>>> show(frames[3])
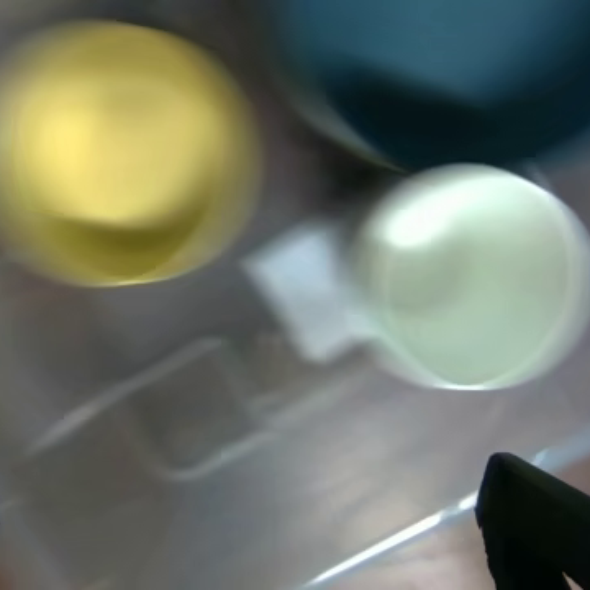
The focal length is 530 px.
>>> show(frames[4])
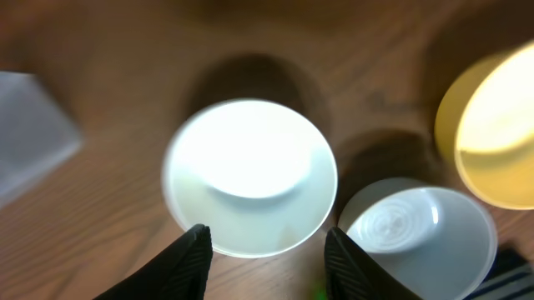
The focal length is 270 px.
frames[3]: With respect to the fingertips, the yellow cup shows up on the left side of the frame.
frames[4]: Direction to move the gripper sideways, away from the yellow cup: left.
